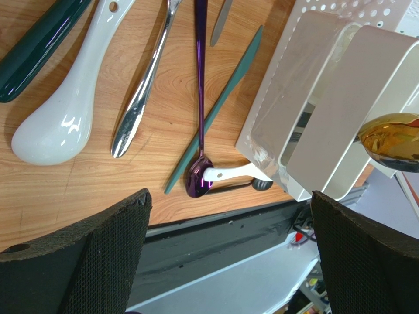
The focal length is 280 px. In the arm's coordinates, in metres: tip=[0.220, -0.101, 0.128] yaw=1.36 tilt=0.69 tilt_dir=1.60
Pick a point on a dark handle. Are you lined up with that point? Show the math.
Dark handle: pixel (33, 49)
Spot straight below the gripper: (134, 103)
Error right in the picture ~ -0.050 m
Error up in the picture ~ 0.056 m
Picture right, in the arm's axes = (cos(yaw), sin(yaw)) = (cos(1.36), sin(1.36)) = (0.209, 0.978)
Picture up, in the arm's axes = (-sin(yaw), cos(yaw)) = (-0.978, 0.209)
Move = error right * picture right + error up * picture up = -0.050 * (0.209, 0.978) + 0.056 * (-0.978, 0.209) = (-0.065, -0.037) m
Target = tip + move = (0.220, -0.101) + (-0.065, -0.037) = (0.155, -0.138) m
Distance to move = sqrt((-0.065)**2 + (-0.037)**2) = 0.075 m
Lined up (within 0.02 m)? 0.075 >= 0.02, so no
